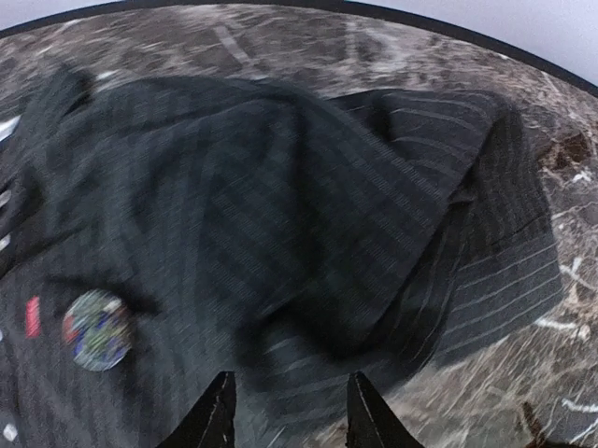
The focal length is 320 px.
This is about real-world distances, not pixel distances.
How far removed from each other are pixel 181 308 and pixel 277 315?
0.169ft

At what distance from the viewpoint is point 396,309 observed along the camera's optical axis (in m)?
0.160

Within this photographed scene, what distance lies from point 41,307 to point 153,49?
193mm

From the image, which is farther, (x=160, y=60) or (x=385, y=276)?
(x=160, y=60)

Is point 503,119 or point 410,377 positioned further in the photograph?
point 503,119

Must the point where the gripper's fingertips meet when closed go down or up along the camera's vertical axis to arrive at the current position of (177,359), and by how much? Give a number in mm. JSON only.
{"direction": "down", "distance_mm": 22}

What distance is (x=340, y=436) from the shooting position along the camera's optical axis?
0.517 feet

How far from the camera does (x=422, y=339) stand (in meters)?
0.157

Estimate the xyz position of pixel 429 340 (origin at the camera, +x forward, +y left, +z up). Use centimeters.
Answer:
(15.8, -7.7, -6.4)

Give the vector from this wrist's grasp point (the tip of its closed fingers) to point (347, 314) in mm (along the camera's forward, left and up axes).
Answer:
(66, -29, 6)

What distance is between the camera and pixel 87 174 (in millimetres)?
167

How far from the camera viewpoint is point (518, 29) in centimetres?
19.7

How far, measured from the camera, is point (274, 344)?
0.157 meters

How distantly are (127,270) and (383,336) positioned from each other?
145 millimetres

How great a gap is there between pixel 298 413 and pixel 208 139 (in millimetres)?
156

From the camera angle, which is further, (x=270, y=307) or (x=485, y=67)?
(x=485, y=67)

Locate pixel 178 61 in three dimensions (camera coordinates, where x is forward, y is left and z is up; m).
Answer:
(0.191, 0.077, 0.112)

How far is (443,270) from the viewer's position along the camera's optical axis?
164mm

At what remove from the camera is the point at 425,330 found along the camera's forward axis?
0.519 feet

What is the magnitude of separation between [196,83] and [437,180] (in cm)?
15.5

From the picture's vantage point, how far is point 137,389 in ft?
0.500

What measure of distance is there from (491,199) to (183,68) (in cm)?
22.0

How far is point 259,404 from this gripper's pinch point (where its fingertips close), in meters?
0.070

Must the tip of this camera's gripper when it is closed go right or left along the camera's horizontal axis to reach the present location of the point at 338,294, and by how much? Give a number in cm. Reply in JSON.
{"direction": "right", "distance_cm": 2.5}

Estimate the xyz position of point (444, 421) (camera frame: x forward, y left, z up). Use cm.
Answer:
(16.0, -9.7, -12.5)
